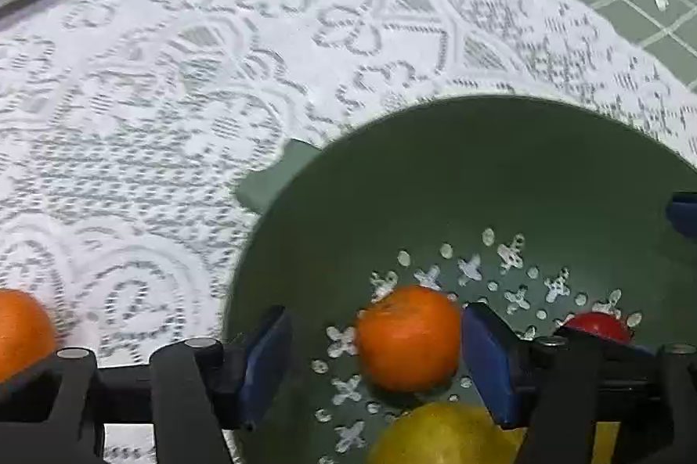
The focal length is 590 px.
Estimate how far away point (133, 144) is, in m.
0.316
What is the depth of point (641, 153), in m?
0.220
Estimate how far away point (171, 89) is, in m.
0.341
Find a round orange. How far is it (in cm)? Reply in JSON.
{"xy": [404, 335], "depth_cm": 21.5}
